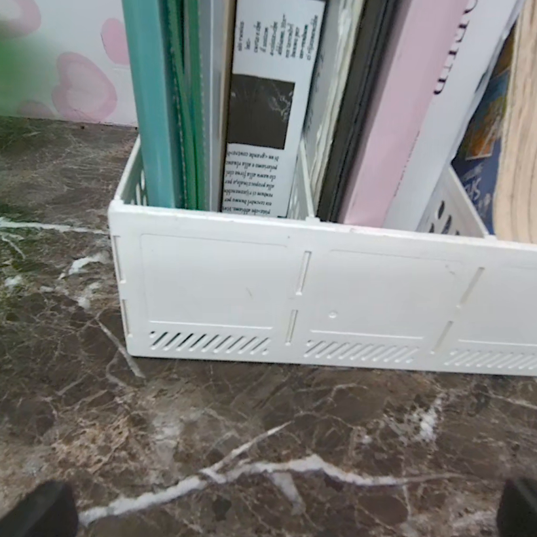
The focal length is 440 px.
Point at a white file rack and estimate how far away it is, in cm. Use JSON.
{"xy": [236, 288], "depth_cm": 20.3}
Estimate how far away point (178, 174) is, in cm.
17.6
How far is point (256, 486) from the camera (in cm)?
19.5
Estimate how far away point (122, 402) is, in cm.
21.3
